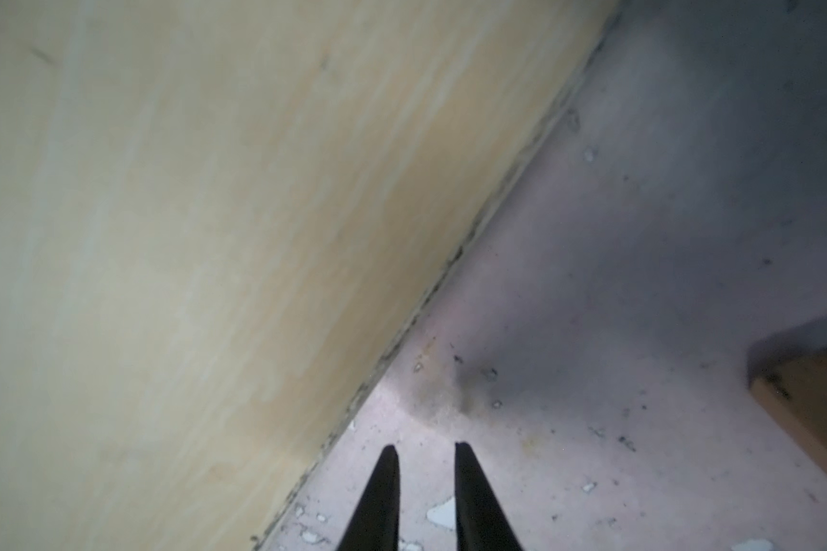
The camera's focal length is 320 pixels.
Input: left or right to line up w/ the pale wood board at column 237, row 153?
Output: I'm going with left.
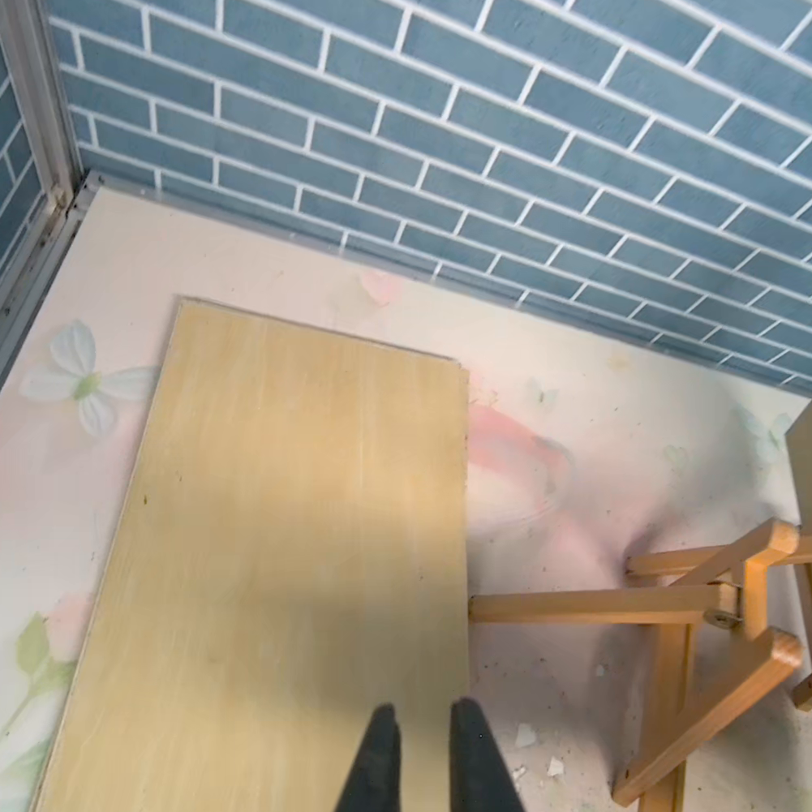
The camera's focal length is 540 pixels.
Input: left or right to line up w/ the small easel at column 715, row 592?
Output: I'm going with right.
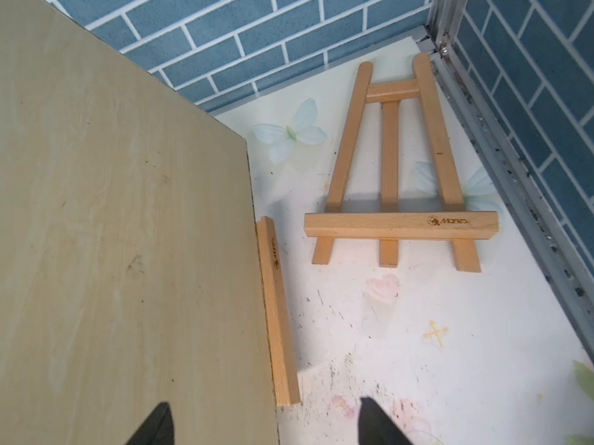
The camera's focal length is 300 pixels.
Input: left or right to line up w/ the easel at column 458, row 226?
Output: I'm going with right.
